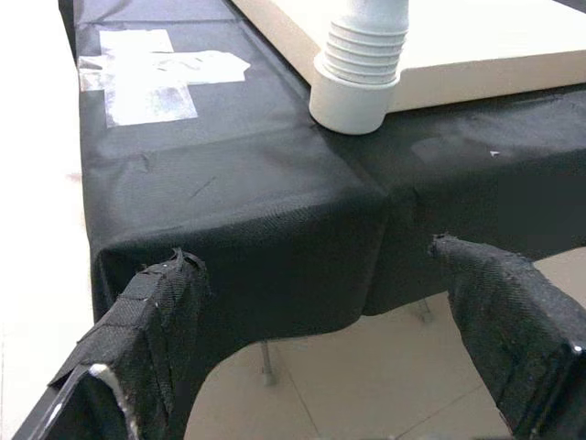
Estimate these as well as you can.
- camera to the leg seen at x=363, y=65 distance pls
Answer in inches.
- Approximately 9 inches.
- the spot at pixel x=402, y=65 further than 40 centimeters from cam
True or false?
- False.
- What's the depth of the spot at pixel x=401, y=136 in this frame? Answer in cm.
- I'd say 27 centimeters.
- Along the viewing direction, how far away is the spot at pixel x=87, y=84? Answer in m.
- The spot at pixel x=87, y=84 sits about 0.28 meters away.
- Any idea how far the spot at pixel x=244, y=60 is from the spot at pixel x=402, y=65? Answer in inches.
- Around 6 inches, point to point.
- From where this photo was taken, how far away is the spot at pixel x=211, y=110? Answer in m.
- I'd say 0.27 meters.
